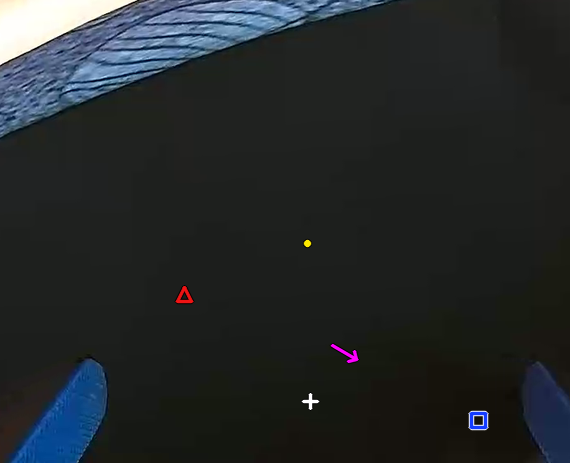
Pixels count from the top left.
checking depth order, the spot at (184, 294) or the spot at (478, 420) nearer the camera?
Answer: In the comparison between the spot at (184, 294) and the spot at (478, 420), the closer to the camera is the spot at (478, 420).
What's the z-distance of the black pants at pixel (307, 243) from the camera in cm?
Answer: Looking through the camera, the black pants at pixel (307, 243) is about 13.6 cm away.
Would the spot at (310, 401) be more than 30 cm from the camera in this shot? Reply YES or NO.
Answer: NO.
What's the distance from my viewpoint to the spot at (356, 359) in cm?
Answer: The camera is separated from the spot at (356, 359) by 12.7 cm.
